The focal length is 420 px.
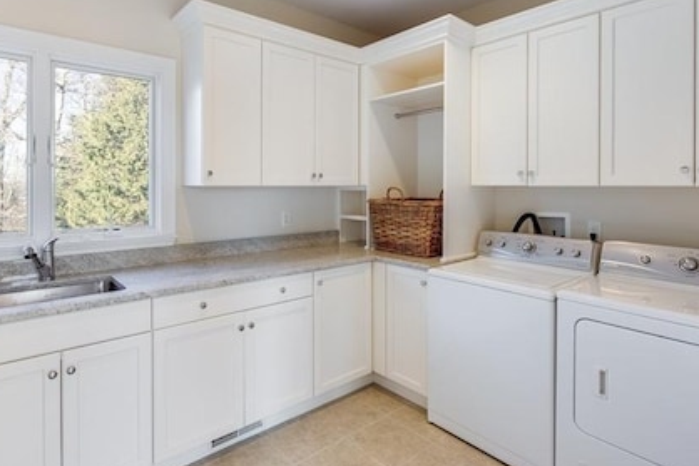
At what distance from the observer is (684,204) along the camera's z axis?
2266 millimetres

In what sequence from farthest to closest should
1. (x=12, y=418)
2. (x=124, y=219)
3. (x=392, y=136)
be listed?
(x=392, y=136)
(x=124, y=219)
(x=12, y=418)

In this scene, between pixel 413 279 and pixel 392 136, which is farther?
pixel 392 136

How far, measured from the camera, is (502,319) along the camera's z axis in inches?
84.6

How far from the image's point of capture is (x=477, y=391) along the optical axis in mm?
2297

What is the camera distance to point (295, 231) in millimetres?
3148

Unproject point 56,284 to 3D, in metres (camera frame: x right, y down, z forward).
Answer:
(-1.46, 0.25, 2.01)

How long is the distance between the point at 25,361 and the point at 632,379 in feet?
7.75

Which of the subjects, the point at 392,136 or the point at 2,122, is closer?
the point at 2,122

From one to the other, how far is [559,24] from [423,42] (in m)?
0.75

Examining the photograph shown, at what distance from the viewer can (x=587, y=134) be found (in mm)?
2236

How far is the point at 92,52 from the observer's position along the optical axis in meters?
2.10

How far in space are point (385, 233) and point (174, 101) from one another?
163 cm

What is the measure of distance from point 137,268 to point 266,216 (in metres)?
0.94

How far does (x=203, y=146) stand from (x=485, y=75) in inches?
70.2

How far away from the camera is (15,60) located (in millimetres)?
1935

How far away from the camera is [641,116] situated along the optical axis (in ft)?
6.76

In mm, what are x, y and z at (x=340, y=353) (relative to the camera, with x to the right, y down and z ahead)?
(-70, 738, 2705)

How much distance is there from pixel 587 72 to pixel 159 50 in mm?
2416

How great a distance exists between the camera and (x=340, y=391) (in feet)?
9.13

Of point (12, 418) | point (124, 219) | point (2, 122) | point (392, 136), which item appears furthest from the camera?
point (392, 136)

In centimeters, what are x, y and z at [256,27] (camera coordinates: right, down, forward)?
(-58, -127, 241)

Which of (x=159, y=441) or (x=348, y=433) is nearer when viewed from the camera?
(x=159, y=441)
